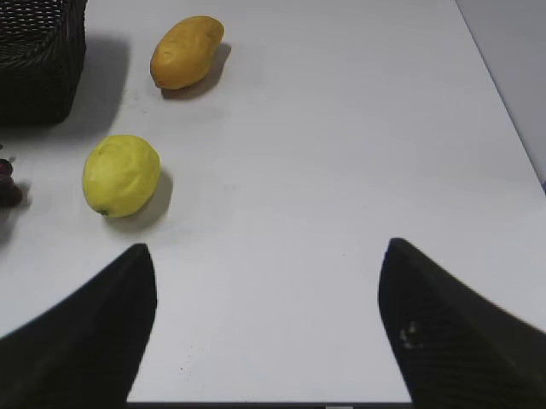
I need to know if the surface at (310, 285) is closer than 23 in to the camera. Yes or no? yes
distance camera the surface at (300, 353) 30 cm
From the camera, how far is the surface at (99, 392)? 8 cm
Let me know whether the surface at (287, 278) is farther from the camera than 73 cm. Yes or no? no
